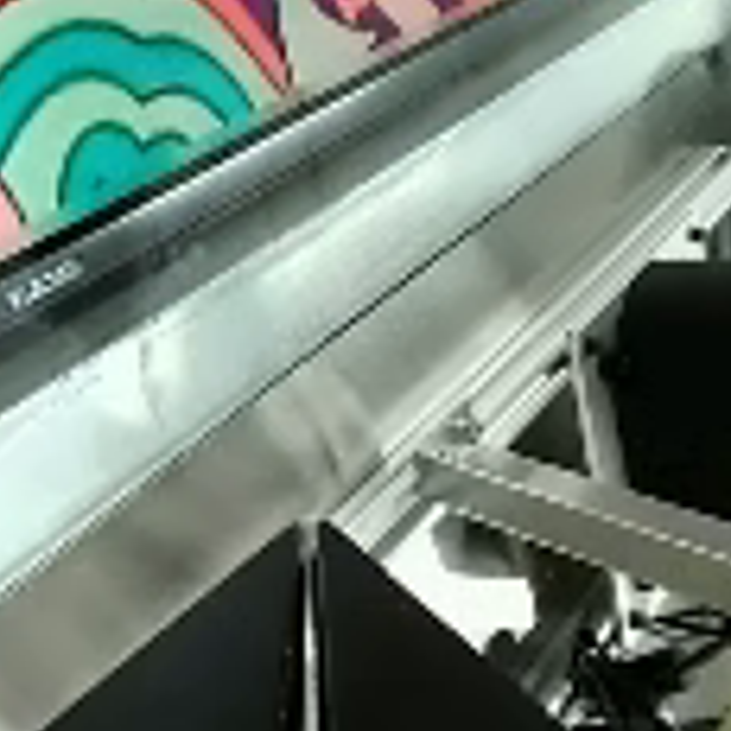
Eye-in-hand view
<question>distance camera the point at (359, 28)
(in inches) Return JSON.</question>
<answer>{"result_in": 19.6}</answer>
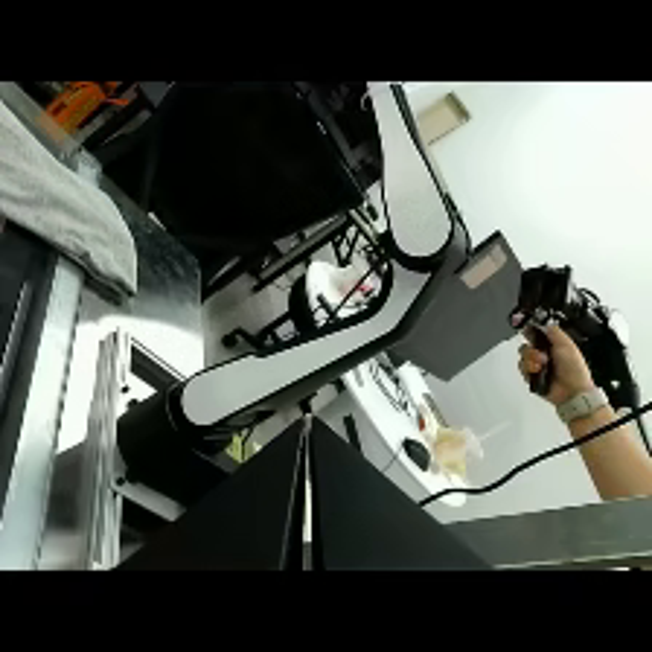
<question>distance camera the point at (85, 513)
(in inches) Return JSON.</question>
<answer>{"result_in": 25.7}</answer>
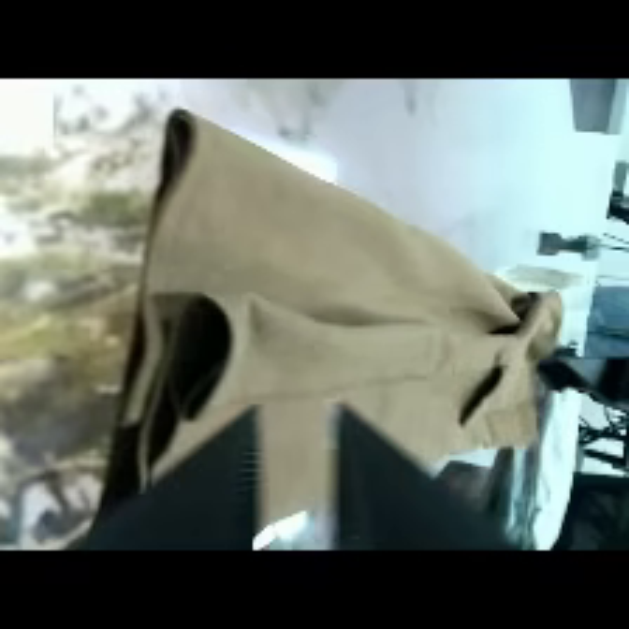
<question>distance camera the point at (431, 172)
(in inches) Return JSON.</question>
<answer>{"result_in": 18.6}</answer>
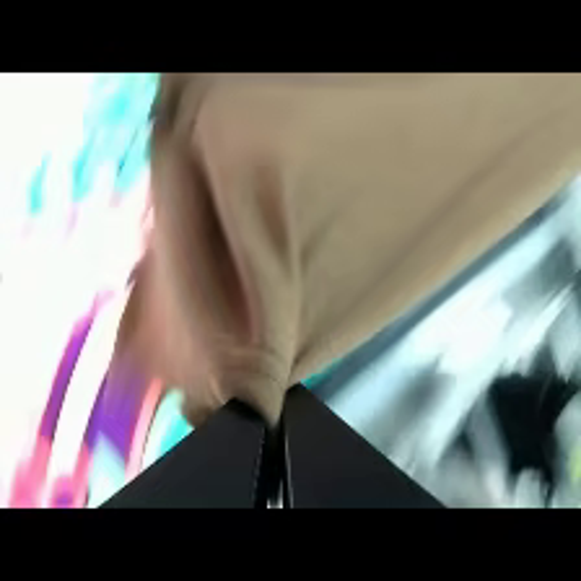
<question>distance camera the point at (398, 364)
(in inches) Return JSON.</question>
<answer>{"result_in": 25.5}</answer>
